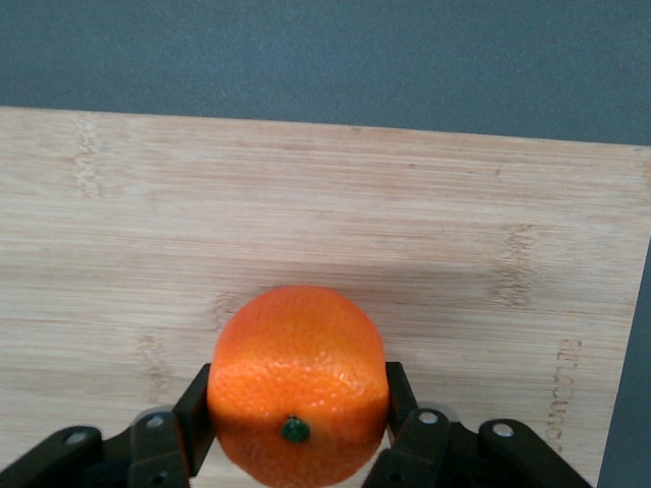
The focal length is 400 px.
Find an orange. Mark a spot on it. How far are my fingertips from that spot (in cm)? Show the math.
Where the fingertips would meet: pixel (303, 397), depth ≈ 16.4 cm
Orange: pixel (299, 388), depth ≈ 11.8 cm
Ahead = object depth - fingertip depth = 11.8 - 16.4 = -4.6 cm
Right of the fingertips ≈ 0.2 cm
Down from the fingertips ≈ -2.0 cm
Total distance = √(ahead² + right² + down²) = √((-4.6)² + 0.2² + (-2.0)²) = 5.0 cm
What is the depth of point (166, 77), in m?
0.168
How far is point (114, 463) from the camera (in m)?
0.103
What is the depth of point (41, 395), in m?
0.184
